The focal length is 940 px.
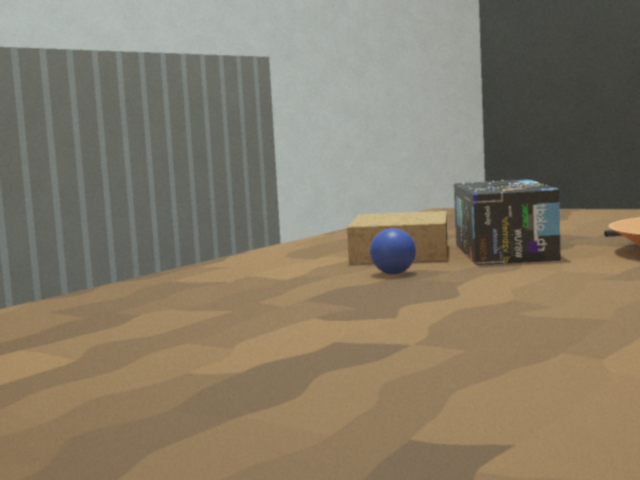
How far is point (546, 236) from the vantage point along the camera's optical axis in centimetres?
83.6

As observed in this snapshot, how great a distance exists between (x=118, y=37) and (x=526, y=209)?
8.869ft

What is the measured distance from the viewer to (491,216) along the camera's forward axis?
0.834 m

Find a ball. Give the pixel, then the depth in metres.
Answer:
[393,251], 0.795 metres

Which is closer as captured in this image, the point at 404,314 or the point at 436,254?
the point at 404,314

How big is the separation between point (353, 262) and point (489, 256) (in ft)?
0.419

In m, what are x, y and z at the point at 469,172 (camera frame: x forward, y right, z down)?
(4.191, 0.667, -0.301)

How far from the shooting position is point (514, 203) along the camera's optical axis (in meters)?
0.832

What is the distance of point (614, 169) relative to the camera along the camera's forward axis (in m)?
1.419

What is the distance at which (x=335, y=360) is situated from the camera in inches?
21.16

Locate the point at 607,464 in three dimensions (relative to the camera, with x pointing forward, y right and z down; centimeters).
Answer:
(36.0, 11.0, 8.6)

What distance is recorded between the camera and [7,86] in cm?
109.9

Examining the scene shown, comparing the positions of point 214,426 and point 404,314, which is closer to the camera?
point 214,426

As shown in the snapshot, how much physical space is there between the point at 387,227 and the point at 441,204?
10.779 ft

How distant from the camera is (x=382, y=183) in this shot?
3.944 m

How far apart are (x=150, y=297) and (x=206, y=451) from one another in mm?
385

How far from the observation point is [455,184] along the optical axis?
0.953m
